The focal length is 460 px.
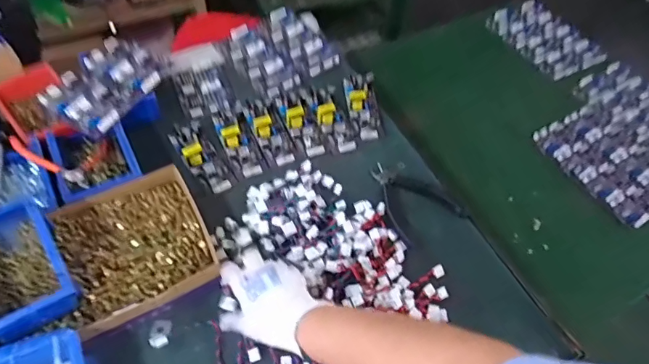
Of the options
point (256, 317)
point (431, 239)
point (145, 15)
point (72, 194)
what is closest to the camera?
point (256, 317)

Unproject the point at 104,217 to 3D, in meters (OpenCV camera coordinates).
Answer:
(-0.292, 0.047, 0.616)

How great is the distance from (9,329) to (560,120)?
3.213ft

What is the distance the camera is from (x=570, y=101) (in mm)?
978

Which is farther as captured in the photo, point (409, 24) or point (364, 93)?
point (409, 24)

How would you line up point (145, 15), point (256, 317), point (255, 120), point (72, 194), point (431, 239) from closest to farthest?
point (256, 317) < point (72, 194) < point (431, 239) < point (255, 120) < point (145, 15)

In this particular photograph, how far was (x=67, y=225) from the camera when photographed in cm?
59.8

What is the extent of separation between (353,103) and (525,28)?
596 mm

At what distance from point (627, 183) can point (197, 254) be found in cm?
76.6

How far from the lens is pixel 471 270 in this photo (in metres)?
0.640

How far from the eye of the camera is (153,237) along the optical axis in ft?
1.997

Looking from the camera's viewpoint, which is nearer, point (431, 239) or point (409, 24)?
point (431, 239)

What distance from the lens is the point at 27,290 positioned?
53.4 cm

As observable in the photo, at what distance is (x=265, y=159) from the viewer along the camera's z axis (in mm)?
744

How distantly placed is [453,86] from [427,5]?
0.876 m

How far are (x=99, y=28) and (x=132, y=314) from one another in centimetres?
151.6

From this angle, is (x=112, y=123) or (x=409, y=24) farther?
(x=409, y=24)

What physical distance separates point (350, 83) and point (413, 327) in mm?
548

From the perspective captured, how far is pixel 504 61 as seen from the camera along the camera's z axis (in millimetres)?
1005

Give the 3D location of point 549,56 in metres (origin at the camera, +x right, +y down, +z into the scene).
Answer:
(0.515, -0.287, 1.062)

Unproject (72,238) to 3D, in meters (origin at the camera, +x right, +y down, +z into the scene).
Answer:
(-0.320, 0.072, 0.588)

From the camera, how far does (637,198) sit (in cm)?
83.0

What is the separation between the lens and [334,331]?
41.9cm
